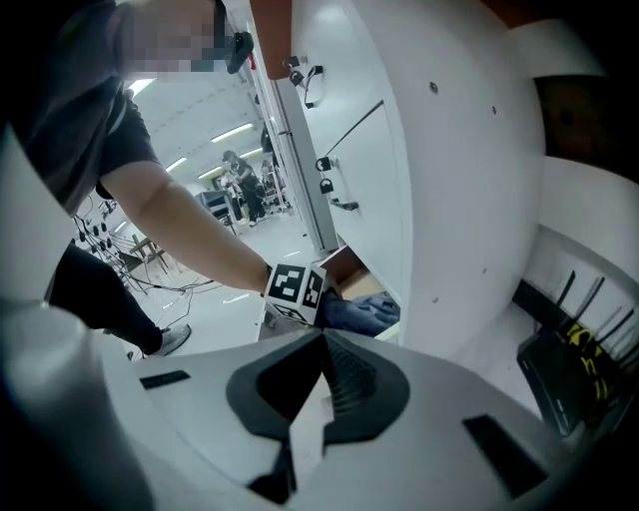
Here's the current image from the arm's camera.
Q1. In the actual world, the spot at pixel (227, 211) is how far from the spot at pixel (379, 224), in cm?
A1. 271.1

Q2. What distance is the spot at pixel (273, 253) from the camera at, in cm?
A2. 121.0

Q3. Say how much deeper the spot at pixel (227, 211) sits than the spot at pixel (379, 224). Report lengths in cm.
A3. 205.1

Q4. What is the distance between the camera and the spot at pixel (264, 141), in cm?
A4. 98.1

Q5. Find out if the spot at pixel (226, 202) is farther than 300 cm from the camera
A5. no

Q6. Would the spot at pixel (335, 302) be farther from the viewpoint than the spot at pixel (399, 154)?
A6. yes

